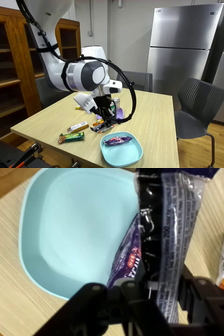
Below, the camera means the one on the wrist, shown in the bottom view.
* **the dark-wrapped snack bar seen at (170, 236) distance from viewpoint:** 11.7 cm.
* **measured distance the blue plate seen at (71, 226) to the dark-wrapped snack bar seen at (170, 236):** 19.5 cm.
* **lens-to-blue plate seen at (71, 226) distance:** 29.3 cm.
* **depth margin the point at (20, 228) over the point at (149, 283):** 14.4 cm.
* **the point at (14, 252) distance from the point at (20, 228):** 6.3 cm.
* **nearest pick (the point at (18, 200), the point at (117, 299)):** The point at (117, 299).
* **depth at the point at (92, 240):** 30.0 cm.
